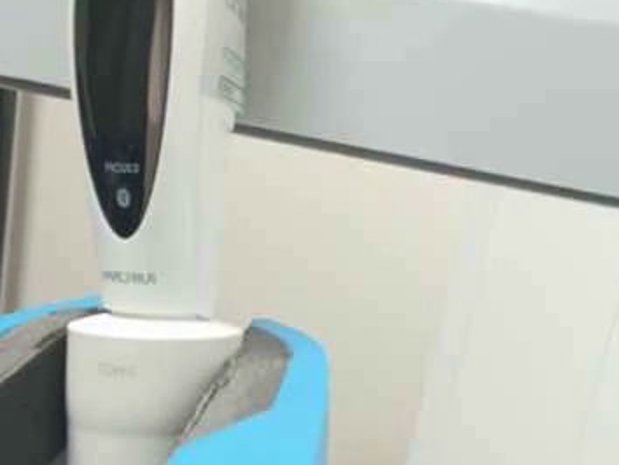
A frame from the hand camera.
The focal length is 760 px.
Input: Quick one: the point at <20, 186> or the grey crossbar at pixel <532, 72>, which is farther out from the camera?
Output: point at <20, 186>
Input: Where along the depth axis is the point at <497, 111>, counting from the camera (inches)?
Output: 6.9
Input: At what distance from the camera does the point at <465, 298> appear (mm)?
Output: 429
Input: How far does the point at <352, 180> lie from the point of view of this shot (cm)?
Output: 93.8
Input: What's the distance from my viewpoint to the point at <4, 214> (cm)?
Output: 96.9
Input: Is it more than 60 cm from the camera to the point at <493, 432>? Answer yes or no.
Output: No.
